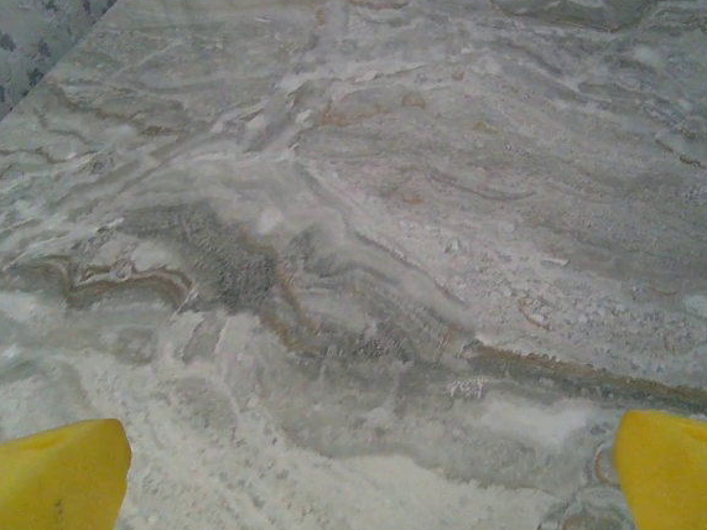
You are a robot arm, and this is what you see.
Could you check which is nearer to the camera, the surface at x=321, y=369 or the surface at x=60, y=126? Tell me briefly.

The surface at x=321, y=369, I think.

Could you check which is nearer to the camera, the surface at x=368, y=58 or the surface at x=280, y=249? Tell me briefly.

The surface at x=280, y=249, I think.

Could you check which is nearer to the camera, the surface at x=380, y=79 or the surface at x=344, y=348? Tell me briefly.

The surface at x=344, y=348, I think.

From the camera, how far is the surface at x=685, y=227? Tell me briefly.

Looks like 20.3 cm.

